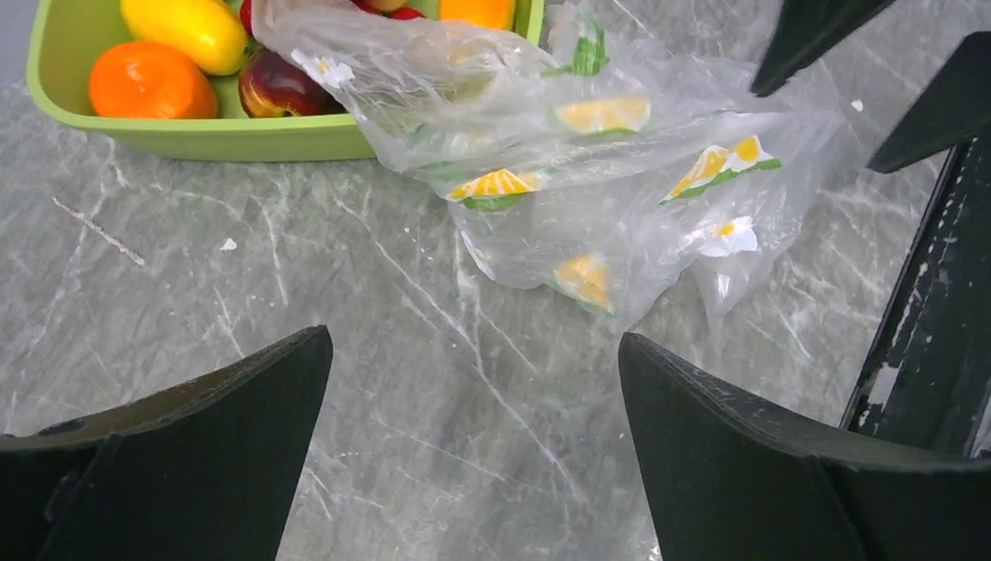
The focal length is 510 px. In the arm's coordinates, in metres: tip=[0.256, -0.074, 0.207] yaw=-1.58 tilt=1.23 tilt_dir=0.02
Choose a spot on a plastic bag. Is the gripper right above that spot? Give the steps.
Plastic bag: pixel (624, 175)
Going straight down, the gripper lands at: (505, 410)
Offset right in the image ≈ 0.071 m
Offset up in the image ≈ 0.121 m
Image right, in the arm's axes = (cos(yaw), sin(yaw)) = (cos(-1.58), sin(-1.58)) = (-0.009, -1.000)
Image up, in the arm's axes = (-sin(yaw), cos(yaw)) = (1.000, -0.009)
Move = offset right × image right + offset up × image up = 0.071 × (-0.009, -1.000) + 0.121 × (1.000, -0.009) = (0.120, -0.072) m
Goal = tip + move = (0.256, -0.074) + (0.120, -0.072) = (0.376, -0.146) m
Distance to move = √(0.120² + (-0.072)²) = 0.140 m
Lined up (within 0.02 m)? 0.140 ≥ 0.02, so no
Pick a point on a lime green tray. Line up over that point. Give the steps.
Lime green tray: pixel (81, 28)
Going straight down, the gripper lands at: (505, 410)
Offset right in the image ≈ -0.316 m
Offset up in the image ≈ 0.268 m
Image right, in the arm's axes = (cos(yaw), sin(yaw)) = (cos(-1.58), sin(-1.58)) = (-0.009, -1.000)
Image up, in the arm's axes = (-sin(yaw), cos(yaw)) = (1.000, -0.009)
Move = offset right × image right + offset up × image up = -0.316 × (-0.009, -1.000) + 0.268 × (1.000, -0.009) = (0.271, 0.314) m
Goal = tip + move = (0.256, -0.074) + (0.271, 0.314) = (0.527, 0.240) m
Distance to move = √(0.271² + 0.314²) = 0.415 m
Lined up to begin with (within 0.02 m)? 0.415 ≥ 0.02, so no
